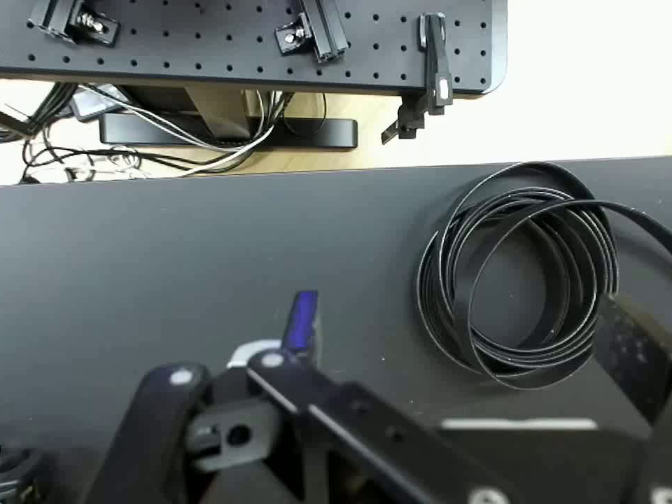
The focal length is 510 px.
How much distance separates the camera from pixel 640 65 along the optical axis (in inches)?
61.02

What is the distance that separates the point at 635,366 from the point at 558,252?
18.23 inches

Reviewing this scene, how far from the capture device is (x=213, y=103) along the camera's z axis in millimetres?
923

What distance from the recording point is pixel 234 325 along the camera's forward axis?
54.3 centimetres

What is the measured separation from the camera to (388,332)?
0.56 metres

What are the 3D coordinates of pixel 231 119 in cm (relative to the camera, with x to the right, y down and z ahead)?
(-21.0, -26.8, 105.1)

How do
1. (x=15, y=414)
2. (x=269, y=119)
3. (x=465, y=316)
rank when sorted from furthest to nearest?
(x=269, y=119), (x=15, y=414), (x=465, y=316)

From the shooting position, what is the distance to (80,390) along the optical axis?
0.53 metres

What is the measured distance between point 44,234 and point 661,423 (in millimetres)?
550

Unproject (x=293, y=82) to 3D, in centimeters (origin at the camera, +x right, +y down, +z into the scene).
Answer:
(-4.6, -18.6, 56.7)

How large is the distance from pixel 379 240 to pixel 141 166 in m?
0.93

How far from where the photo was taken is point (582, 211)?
20.64 inches

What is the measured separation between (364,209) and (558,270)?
0.23m

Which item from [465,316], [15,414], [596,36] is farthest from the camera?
[596,36]

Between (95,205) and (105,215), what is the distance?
1.3 cm

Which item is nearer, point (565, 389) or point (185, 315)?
point (185, 315)

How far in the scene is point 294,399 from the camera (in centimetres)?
10.0

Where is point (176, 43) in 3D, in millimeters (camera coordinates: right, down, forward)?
(-166, -219, 551)

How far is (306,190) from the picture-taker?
1.793ft

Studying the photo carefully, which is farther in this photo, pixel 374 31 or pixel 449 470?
pixel 374 31

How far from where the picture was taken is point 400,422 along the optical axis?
0.09m

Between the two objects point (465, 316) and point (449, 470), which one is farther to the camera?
point (465, 316)

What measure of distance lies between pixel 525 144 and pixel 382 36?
1074 millimetres
